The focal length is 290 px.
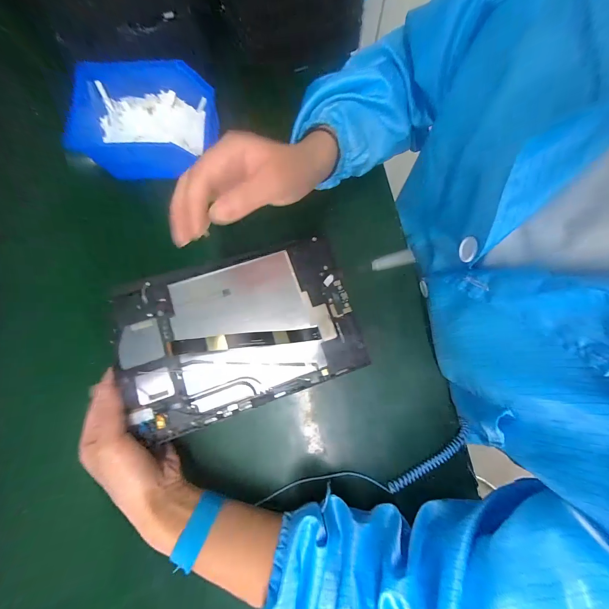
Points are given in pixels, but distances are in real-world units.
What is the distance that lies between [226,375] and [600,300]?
0.908ft

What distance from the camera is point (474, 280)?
226 mm

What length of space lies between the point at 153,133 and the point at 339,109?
227mm

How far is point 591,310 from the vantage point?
0.150 metres

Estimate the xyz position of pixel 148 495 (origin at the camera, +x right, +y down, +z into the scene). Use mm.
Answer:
(-128, 156, 235)

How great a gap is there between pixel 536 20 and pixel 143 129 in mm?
374

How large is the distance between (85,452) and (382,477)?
0.285 meters

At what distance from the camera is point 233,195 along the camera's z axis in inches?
8.41

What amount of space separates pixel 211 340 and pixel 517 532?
0.273m

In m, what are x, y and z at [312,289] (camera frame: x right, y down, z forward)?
(0.008, -0.017, 0.312)

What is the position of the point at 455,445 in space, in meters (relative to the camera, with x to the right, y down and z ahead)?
(0.157, 0.147, 0.298)

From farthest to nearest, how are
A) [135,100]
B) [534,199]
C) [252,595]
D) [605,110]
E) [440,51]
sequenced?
[135,100]
[440,51]
[252,595]
[534,199]
[605,110]

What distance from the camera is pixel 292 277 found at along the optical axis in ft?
1.021

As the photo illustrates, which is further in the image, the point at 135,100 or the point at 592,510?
the point at 135,100

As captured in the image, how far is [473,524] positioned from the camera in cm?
20.7

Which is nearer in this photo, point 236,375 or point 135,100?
point 236,375

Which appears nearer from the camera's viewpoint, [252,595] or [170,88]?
[252,595]

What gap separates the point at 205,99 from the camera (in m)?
0.350

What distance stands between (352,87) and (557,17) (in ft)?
0.506

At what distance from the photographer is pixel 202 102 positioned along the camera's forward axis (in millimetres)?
352

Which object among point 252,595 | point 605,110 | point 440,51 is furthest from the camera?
point 440,51

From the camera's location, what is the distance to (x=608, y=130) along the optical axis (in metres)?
0.146

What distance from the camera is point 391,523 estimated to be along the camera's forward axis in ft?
0.819
